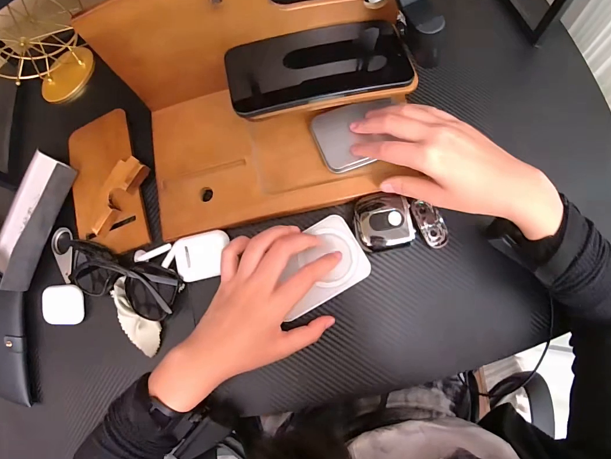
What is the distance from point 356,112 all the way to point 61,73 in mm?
406

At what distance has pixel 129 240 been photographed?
331mm

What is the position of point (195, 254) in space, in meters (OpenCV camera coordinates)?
(-0.099, 0.022, 0.313)

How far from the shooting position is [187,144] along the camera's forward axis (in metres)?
0.343

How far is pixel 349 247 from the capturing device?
315 millimetres

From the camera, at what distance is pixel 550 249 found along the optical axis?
239mm

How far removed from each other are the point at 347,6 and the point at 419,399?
17.85 inches

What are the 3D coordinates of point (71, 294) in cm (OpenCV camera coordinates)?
(-24.9, 6.8, 31.8)

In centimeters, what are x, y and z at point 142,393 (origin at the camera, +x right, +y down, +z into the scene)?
(-13.8, 14.1, 25.9)

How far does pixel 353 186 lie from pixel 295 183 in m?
0.054

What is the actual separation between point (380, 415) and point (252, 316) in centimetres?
24.0

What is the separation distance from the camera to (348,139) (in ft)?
1.060

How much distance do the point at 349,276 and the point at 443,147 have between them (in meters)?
0.136

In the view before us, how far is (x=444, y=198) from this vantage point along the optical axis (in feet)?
0.861

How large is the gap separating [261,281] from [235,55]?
9.45 inches

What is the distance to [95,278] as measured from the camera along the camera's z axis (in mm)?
321

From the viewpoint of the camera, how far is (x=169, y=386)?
10.06 inches

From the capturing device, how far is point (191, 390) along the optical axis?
0.852 ft
